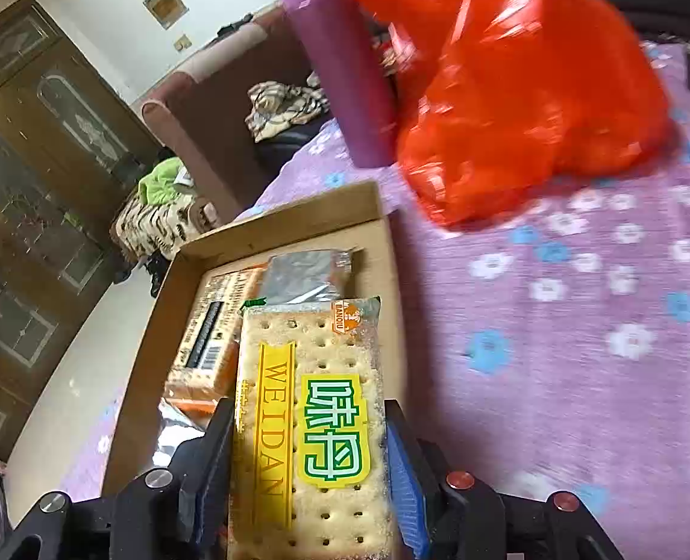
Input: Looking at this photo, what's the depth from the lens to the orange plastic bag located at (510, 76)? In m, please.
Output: Approx. 0.193 m.
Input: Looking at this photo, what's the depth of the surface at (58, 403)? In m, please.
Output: Approx. 1.902 m.
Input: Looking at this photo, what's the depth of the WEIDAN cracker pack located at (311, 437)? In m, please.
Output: Approx. 0.097 m.
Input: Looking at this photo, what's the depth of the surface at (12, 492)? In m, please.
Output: Approx. 1.521 m.
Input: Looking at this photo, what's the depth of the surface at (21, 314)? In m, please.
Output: Approx. 2.033 m.
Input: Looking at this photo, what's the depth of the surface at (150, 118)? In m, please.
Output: Approx. 1.087 m.
